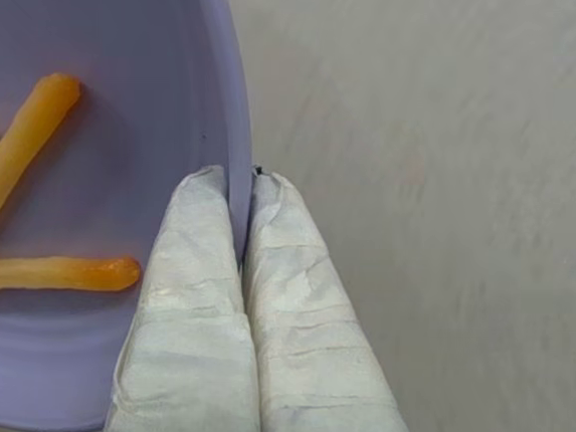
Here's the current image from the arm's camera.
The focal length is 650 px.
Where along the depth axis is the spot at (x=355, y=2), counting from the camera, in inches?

8.6 in

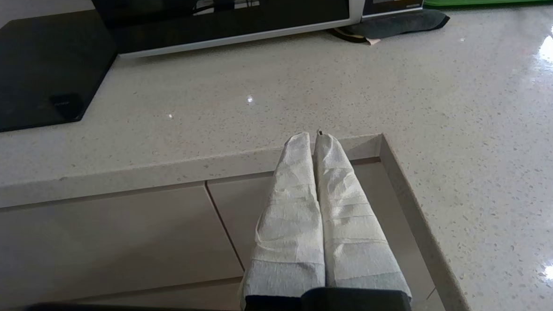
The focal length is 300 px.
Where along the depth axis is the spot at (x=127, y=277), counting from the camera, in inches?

19.0 in

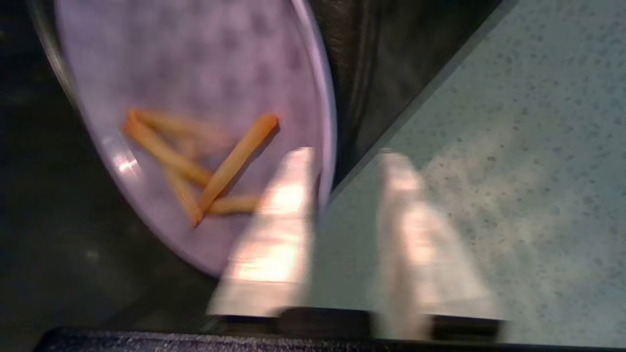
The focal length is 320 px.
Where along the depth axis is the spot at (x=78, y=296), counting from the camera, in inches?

9.8 in

